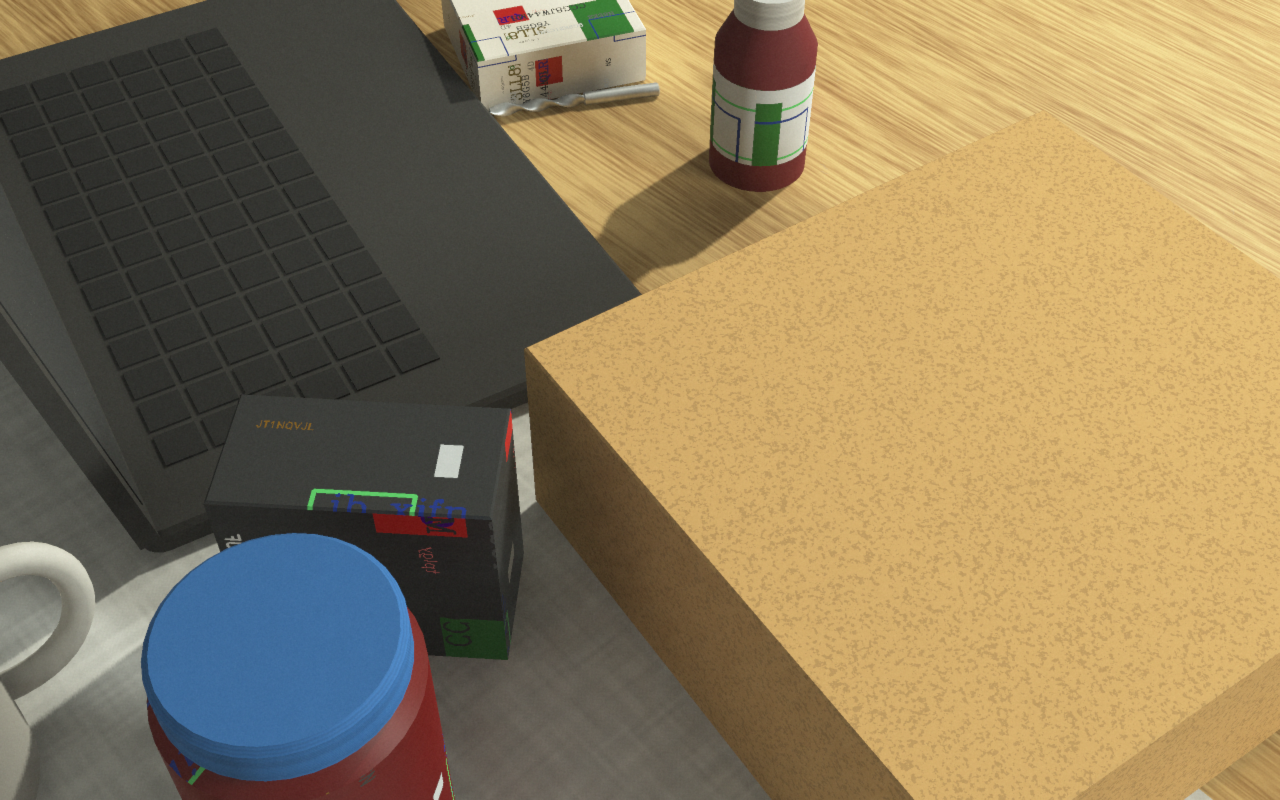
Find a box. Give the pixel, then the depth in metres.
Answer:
(387, 501), 0.448 metres

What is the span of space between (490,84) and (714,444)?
306mm

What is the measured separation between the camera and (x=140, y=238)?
628 mm

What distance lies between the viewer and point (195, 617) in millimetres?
369

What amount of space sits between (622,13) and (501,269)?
0.173 meters

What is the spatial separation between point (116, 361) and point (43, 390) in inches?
5.05

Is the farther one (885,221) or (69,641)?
(885,221)

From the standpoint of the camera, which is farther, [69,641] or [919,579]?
[69,641]

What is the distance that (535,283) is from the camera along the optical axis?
61.2 cm

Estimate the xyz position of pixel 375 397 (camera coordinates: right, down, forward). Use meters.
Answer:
(-0.102, -0.001, 0.568)

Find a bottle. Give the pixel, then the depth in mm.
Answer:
(762,94), 634 mm

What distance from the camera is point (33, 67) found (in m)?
0.712

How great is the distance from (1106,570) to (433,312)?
292 millimetres

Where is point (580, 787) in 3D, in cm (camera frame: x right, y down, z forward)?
(-1.9, 12.4, 47.2)

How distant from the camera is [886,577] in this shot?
16.81 inches

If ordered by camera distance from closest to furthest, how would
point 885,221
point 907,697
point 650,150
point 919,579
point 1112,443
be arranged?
1. point 907,697
2. point 919,579
3. point 1112,443
4. point 885,221
5. point 650,150

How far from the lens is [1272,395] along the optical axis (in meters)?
0.476

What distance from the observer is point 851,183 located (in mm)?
678

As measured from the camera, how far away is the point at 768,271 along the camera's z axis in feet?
1.687
